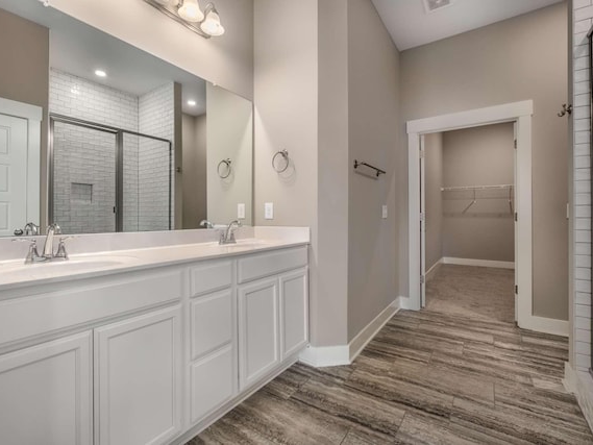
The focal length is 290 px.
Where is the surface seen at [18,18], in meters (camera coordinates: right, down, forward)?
(-1.24, -0.91, 1.25)

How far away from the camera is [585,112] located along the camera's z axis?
1692mm

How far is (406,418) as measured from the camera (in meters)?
1.56

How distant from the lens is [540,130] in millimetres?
2738

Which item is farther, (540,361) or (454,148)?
(454,148)

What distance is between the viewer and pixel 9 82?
122 cm

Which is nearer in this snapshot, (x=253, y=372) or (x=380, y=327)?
(x=253, y=372)

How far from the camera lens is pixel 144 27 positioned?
1.67 meters

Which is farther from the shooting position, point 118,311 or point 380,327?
point 380,327

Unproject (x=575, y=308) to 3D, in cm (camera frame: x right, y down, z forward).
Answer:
(160, 50, 172)

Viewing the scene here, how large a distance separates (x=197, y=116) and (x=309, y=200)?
0.99 meters

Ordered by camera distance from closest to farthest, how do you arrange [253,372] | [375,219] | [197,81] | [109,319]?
[109,319], [253,372], [197,81], [375,219]

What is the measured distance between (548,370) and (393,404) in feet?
4.11

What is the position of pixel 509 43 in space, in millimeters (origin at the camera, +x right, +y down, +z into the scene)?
(2051, -1735, 2884)

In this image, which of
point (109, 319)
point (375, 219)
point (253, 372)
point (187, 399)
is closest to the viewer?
point (109, 319)

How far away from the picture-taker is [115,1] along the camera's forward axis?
153cm

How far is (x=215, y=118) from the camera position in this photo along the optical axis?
2138 millimetres

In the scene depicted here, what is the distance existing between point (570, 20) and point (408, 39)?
5.43 ft

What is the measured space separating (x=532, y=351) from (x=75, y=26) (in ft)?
12.0

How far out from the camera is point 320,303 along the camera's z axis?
2.10 m

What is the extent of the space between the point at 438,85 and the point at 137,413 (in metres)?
3.75

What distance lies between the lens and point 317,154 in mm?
2057

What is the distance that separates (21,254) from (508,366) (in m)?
2.98
